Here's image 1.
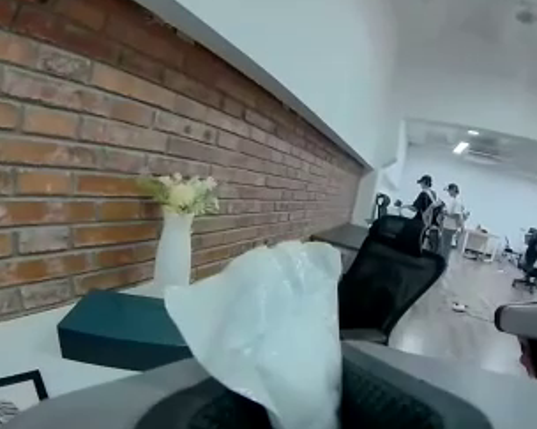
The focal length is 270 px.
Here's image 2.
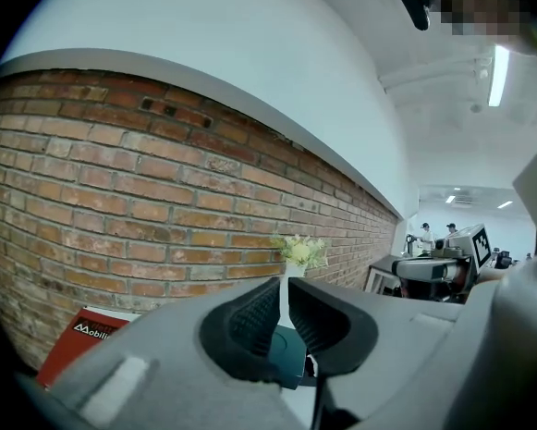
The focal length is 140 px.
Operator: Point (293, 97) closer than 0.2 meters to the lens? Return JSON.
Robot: {"estimate": false}
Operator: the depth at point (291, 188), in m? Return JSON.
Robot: {"estimate_m": 0.58}
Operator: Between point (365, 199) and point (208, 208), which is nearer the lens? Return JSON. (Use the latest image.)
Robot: {"estimate": "point (208, 208)"}
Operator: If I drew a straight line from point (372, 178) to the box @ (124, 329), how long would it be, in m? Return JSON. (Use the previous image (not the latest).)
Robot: {"estimate_m": 2.94}
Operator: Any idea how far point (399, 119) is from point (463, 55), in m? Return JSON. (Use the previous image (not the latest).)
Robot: {"estimate_m": 1.08}
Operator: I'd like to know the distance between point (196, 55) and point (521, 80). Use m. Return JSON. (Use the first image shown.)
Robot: {"estimate_m": 3.33}
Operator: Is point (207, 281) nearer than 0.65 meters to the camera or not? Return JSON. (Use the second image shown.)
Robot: {"estimate": true}
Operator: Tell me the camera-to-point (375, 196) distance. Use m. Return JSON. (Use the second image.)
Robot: {"estimate_m": 0.98}
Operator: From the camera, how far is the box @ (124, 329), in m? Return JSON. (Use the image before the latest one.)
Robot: {"estimate_m": 0.42}
